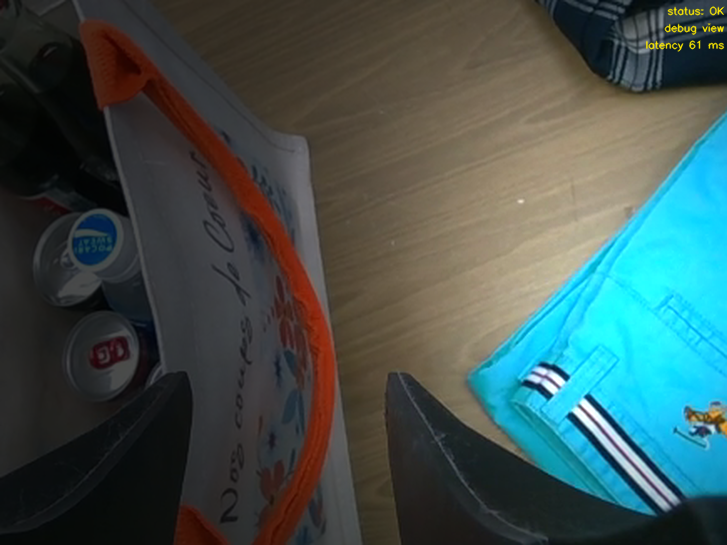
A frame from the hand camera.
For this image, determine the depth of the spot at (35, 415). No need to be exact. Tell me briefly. 340 mm or so.
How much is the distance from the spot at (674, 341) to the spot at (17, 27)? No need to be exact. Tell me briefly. Around 367 mm, point to point.
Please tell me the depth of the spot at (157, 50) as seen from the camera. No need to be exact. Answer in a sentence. It's 306 mm away.
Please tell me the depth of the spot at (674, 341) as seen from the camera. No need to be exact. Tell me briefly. 386 mm, roughly.
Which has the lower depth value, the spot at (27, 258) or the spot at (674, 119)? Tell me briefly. Should be the spot at (27, 258).
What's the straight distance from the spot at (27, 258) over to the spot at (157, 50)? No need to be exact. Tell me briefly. Somewhere around 149 mm.
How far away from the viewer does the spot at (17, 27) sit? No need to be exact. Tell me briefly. 248 mm or so.
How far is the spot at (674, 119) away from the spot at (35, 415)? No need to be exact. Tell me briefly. Estimated: 430 mm.
